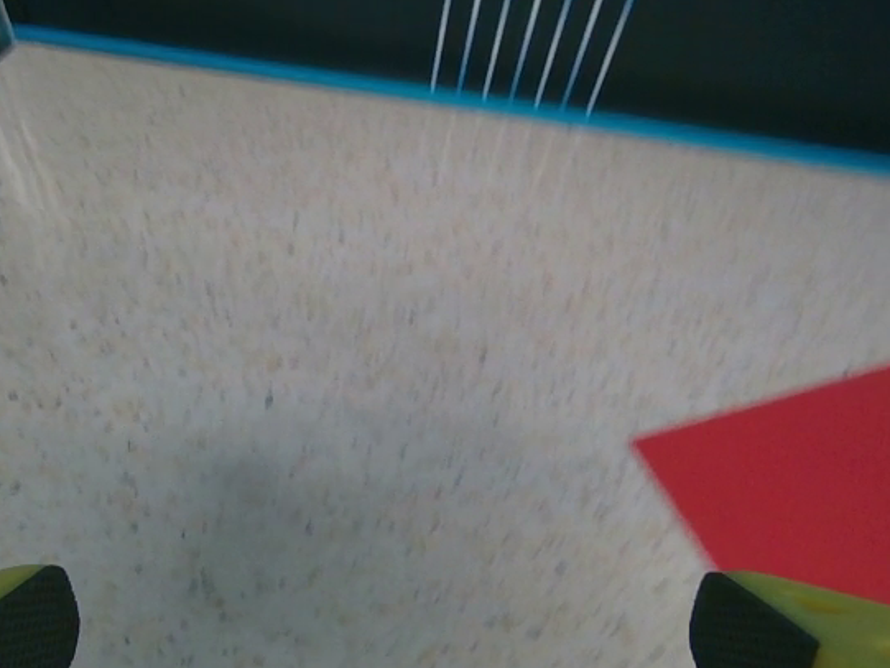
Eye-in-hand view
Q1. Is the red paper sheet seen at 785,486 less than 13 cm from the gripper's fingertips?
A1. no

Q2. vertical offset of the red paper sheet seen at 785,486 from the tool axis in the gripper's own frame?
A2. 8.8 cm down

